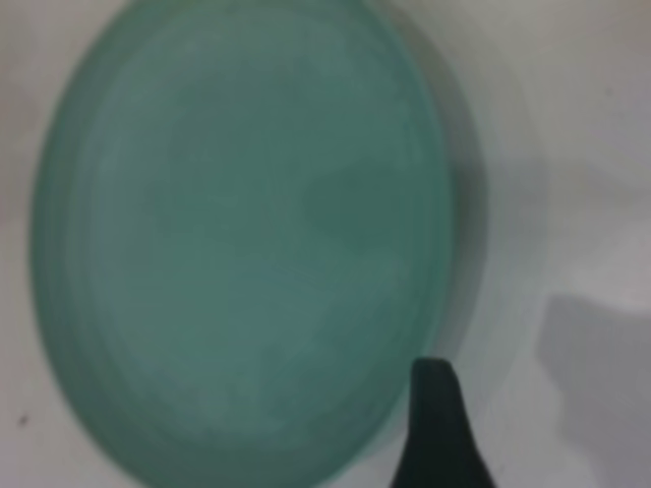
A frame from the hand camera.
Comparing how far the spot at pixel column 205, row 252 and the spot at pixel column 383, row 219 are from the camera, the farther is the spot at pixel column 205, row 252.
Along the camera's viewing axis, the spot at pixel column 14, row 371 is 13.0 in out.
The camera sees the spot at pixel column 549, row 158 at a depth of 7.6 in.
As for the spot at pixel column 469, row 433 and the spot at pixel column 450, row 329, the farther away is the spot at pixel column 450, row 329.
